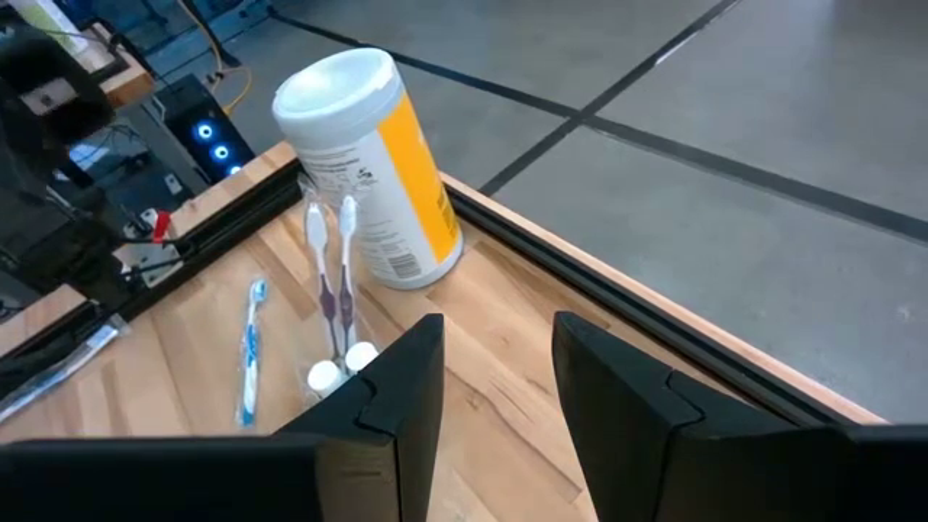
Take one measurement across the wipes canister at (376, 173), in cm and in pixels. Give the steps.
Physical size ≈ 22.6 cm
Opposite edges: (320, 61), (431, 283)
Size in the image = √((431 - 320)² + (283 - 61)²) = 248 px
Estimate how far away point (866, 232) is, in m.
1.316
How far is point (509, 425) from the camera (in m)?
0.371
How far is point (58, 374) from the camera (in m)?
0.547
